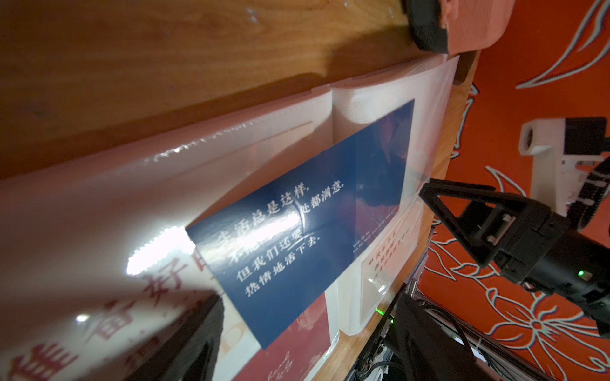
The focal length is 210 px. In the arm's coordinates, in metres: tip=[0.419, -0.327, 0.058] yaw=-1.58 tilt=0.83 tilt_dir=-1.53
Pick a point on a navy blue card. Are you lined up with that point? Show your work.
Navy blue card: at (282, 241)
Where the gripper would land if it went straight down: (275, 275)
Offset right in the image ≈ 0.007 m
Offset up in the image ≈ 0.017 m
Image right, in the arm's axes = (cos(yaw), sin(yaw)) = (cos(-1.58), sin(-1.58)) = (-0.009, -1.000)
Image up, in the arm's axes = (-sin(yaw), cos(yaw)) = (1.000, -0.009)
Move = offset right × image right + offset up × image up = 0.007 × (-0.009, -1.000) + 0.017 × (1.000, -0.009) = (0.017, -0.007) m
Goal = tip + move = (0.419, -0.327) + (0.017, -0.007) = (0.436, -0.334) m
Length of the move = √(0.017² + (-0.007)²) = 0.018 m
Lined up (within 0.02 m)? 0.018 < 0.02, so yes
